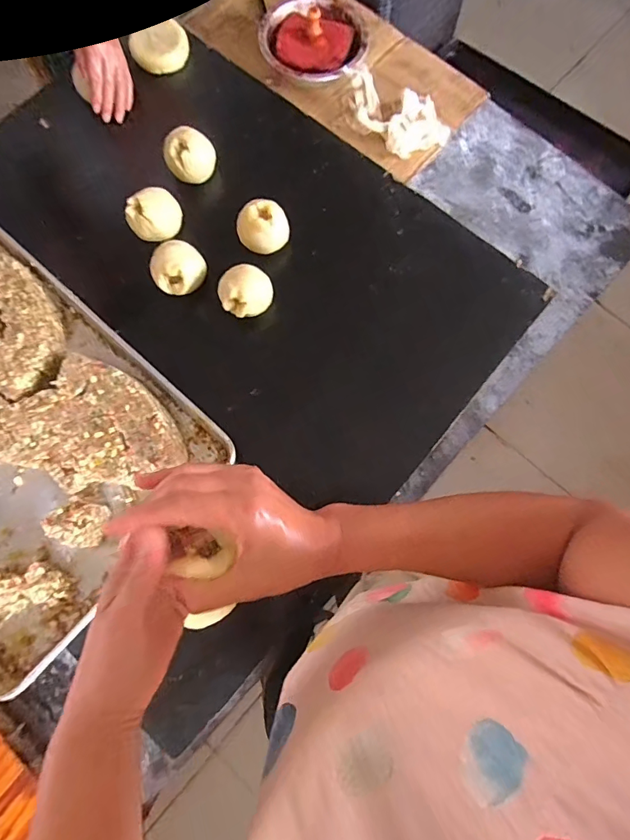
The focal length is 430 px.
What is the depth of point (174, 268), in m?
0.618
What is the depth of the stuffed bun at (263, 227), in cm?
66.6
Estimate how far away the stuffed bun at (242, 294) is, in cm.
63.8
